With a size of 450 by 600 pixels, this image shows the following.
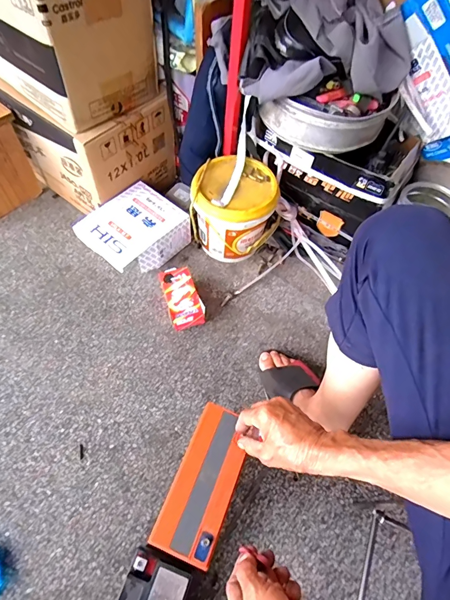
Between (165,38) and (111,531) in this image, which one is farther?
(165,38)

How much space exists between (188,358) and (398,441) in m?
0.44

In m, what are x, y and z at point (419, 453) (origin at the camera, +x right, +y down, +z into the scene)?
(0.180, 0.142, 0.347)

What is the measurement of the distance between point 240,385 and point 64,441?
1.058ft

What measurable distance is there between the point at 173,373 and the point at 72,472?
0.23 m

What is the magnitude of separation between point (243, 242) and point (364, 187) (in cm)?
26.2

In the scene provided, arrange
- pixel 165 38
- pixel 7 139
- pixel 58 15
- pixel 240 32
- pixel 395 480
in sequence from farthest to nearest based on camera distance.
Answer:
pixel 7 139, pixel 165 38, pixel 240 32, pixel 58 15, pixel 395 480

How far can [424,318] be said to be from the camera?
35.2 cm

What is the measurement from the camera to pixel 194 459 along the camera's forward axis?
1.613 ft

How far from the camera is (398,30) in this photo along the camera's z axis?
634mm

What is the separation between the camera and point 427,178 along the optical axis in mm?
827

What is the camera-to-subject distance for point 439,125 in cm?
70.1

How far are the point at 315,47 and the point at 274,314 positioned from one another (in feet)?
1.59

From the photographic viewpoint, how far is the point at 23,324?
74.6cm

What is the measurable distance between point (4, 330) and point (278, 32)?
737 mm

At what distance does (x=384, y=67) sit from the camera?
658mm

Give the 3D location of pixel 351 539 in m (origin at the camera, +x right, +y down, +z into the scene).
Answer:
(0.200, 0.379, 0.592)

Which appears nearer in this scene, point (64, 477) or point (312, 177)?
point (64, 477)

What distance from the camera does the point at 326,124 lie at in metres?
0.66

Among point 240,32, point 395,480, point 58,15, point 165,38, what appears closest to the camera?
point 395,480

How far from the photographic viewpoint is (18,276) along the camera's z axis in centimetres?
80.3

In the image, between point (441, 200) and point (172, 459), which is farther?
point (441, 200)

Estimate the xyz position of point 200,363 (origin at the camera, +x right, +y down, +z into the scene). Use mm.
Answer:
(-48, 123, 729)
